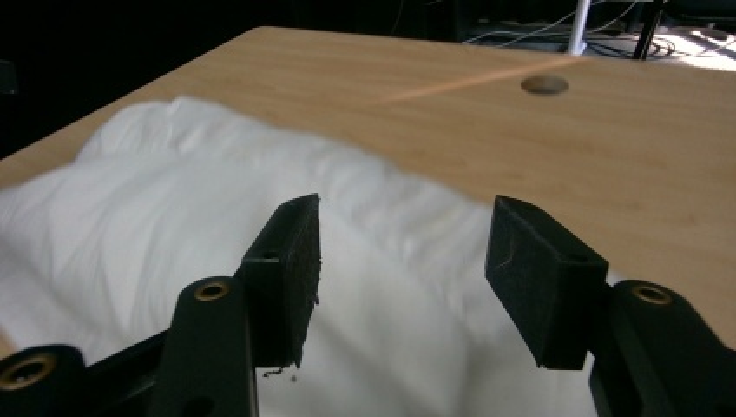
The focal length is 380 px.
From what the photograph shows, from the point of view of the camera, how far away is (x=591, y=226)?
0.267 m

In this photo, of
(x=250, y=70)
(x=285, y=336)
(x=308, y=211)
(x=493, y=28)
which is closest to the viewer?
(x=285, y=336)

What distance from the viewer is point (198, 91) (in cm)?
53.7

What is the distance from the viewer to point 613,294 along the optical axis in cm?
6.6

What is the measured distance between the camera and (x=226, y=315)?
0.203 feet

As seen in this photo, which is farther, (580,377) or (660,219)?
(660,219)

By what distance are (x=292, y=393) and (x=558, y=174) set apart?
0.851 ft

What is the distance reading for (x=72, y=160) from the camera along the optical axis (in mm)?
447

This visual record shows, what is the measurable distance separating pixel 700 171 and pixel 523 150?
131mm

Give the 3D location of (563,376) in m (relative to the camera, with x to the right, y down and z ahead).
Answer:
(0.103, 0.089, 0.198)

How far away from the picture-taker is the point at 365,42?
1.919 feet

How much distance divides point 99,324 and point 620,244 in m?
0.351

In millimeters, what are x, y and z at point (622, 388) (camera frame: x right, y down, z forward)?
(41, 29, 60)

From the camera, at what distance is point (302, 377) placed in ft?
0.689

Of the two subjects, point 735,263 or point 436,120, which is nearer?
point 735,263

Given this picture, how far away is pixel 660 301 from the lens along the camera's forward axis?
63mm

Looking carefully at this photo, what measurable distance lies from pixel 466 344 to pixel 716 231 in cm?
19.0

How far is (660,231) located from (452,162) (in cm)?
16.1

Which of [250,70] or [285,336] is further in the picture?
[250,70]

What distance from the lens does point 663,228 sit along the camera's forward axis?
0.258m

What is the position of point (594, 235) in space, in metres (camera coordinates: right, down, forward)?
(0.158, 0.019, 0.261)

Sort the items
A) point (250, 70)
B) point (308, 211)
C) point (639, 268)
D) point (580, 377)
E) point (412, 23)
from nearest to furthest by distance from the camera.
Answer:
point (308, 211) → point (580, 377) → point (639, 268) → point (250, 70) → point (412, 23)
